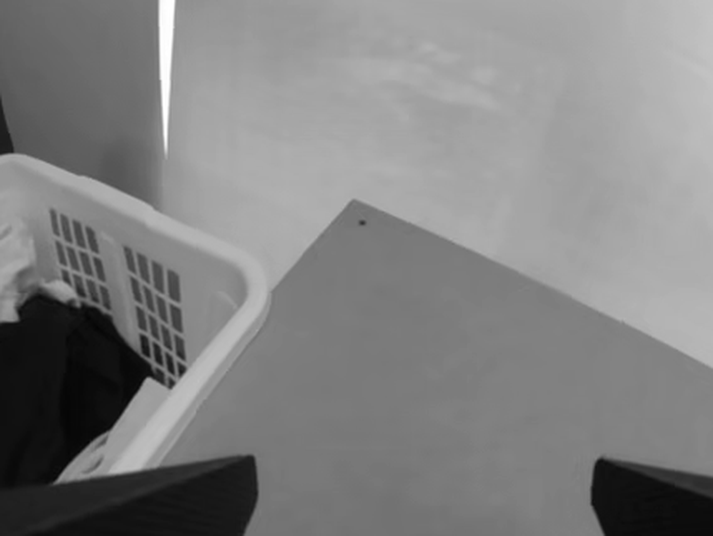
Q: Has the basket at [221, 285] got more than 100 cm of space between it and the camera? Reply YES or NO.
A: NO.
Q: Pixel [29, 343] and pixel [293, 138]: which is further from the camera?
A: Pixel [293, 138].
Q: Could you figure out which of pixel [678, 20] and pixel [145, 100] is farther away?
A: Pixel [145, 100].
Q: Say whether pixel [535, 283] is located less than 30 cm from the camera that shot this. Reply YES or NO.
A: NO.
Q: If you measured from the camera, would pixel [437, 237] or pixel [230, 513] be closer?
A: Pixel [230, 513].
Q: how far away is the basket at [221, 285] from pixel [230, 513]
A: 39.8 cm.
